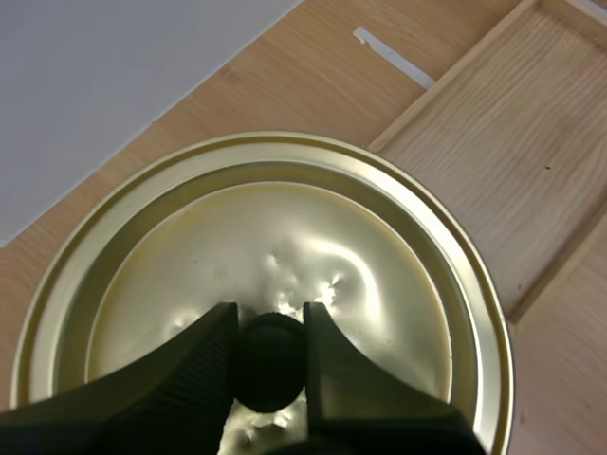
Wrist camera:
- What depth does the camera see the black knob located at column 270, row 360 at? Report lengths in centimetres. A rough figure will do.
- 12 cm
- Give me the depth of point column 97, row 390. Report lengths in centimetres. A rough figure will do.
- 7 cm
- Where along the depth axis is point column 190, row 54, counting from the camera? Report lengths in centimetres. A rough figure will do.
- 32 cm
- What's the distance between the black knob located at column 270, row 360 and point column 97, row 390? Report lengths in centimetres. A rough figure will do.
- 6 cm
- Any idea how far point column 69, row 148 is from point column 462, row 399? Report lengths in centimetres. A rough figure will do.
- 33 cm
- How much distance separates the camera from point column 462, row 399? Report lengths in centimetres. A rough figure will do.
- 13 cm
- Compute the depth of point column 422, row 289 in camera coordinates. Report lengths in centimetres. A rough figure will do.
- 14 cm
